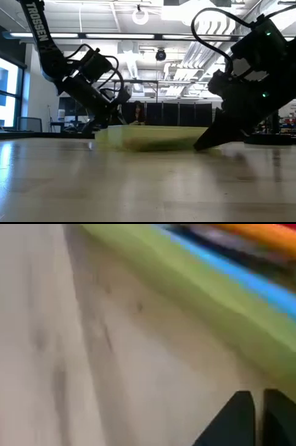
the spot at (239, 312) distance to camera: 11.6 cm
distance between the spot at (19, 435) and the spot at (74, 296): 5.3 cm
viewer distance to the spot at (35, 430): 12.8 cm
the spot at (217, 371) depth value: 12.0 cm
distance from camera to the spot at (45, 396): 13.3 cm
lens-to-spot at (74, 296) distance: 15.4 cm
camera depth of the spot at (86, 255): 16.4 cm
